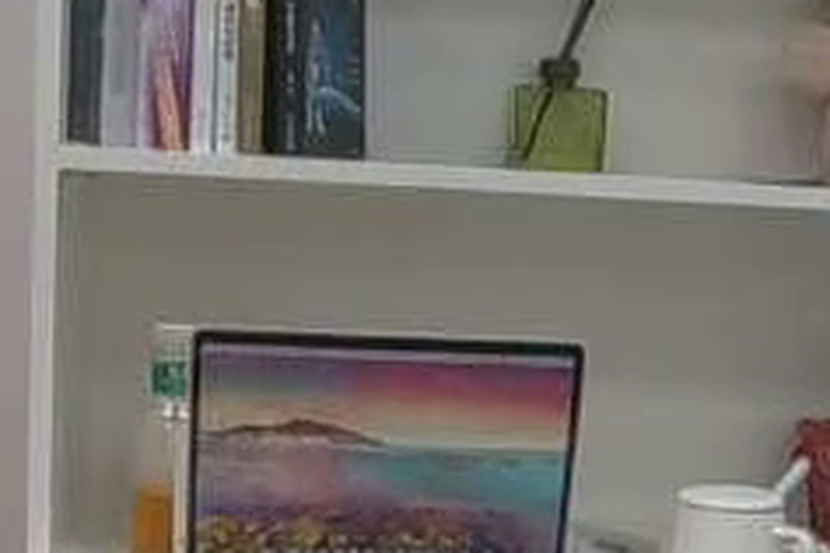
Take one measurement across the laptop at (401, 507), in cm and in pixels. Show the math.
Physical size ≈ 29.2 cm
Edges: (189, 505), (564, 510)
Apparent size = √((564 - 189)² + (510 - 505)²) = 375 px
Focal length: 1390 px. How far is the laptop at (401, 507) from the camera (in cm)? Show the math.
Distance = focal length · physical size / apparent size = 1390 · 29.2 / 375 = 108.2 cm
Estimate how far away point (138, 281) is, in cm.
133.9
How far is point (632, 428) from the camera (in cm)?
141.4
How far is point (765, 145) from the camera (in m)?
1.401
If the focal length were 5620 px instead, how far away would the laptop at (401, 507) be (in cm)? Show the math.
Distance = focal length · physical size / apparent size = 5620 · 29.2 / 375 = 437.6 cm
